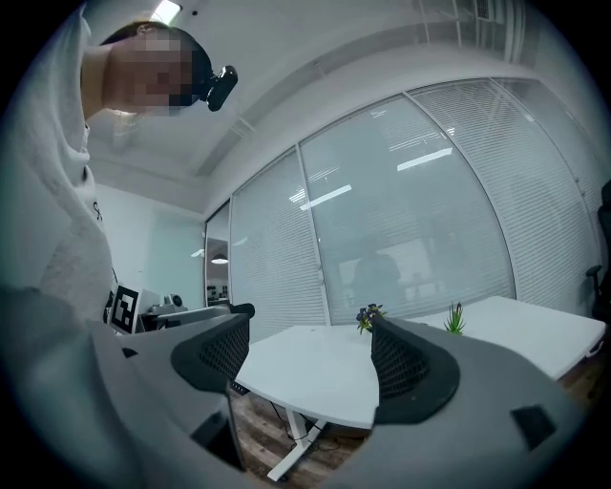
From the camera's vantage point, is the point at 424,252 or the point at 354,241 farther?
the point at 354,241

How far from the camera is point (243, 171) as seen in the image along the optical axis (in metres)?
1.675

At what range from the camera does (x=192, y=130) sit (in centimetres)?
154.3

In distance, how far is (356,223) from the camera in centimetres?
83.9

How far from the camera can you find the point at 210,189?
228.8cm

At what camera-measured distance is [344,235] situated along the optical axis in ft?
2.855

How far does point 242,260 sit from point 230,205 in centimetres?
80.4

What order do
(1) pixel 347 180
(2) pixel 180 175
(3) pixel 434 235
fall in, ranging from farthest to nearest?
(2) pixel 180 175, (1) pixel 347 180, (3) pixel 434 235

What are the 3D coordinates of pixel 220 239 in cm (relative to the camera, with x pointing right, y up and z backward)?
(-123.9, 9.7, -190.8)

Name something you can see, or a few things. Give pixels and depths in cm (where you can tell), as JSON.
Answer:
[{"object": "flowers", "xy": [368, 314], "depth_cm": 44.8}, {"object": "green plant", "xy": [454, 318]}, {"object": "counter", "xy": [306, 368], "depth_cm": 37.3}]

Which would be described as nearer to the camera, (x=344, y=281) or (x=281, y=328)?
(x=344, y=281)

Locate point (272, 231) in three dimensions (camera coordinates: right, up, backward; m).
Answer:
(-0.283, 0.122, -1.207)

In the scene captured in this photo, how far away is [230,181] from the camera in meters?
1.838

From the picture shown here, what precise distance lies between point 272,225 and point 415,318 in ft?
3.889

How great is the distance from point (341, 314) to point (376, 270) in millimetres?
330

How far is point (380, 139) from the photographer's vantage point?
80.9 cm

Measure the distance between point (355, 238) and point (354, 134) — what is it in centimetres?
83.4

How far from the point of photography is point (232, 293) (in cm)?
139.0
